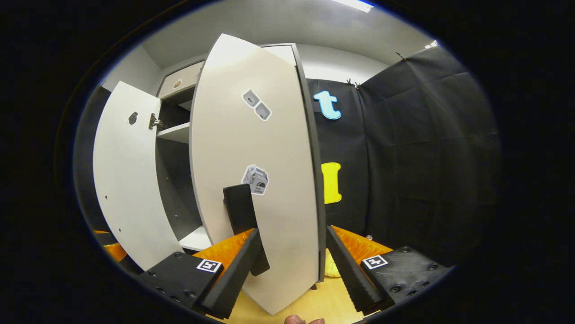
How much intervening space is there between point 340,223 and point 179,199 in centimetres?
104.7

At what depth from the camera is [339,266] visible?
3.25 inches

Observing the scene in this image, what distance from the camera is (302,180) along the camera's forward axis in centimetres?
31.0

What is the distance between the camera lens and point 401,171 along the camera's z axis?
0.682m

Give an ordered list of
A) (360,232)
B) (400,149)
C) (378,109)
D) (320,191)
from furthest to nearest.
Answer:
(360,232)
(378,109)
(400,149)
(320,191)

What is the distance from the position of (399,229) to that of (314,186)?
84.5 centimetres

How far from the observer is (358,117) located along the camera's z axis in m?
0.989

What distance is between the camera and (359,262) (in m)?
0.067

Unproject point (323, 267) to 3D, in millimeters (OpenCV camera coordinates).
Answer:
(117, 388, 356)

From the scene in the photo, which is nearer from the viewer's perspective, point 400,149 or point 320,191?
point 320,191

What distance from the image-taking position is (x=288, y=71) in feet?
1.016

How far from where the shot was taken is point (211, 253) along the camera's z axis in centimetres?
8.1

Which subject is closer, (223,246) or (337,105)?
(223,246)

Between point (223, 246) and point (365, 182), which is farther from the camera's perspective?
point (365, 182)

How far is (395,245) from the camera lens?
63.5 centimetres

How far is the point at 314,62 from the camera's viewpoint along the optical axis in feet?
3.370

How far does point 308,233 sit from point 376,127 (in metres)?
0.949

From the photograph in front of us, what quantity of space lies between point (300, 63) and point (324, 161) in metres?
0.733

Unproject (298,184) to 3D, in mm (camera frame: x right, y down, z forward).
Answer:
(22, 45, 304)

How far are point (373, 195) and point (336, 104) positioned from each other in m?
0.847

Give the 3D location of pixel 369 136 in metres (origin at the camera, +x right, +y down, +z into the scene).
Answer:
(0.618, -0.250, 0.951)

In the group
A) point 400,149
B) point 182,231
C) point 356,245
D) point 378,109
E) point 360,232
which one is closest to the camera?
point 356,245

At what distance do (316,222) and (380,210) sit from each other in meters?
0.828
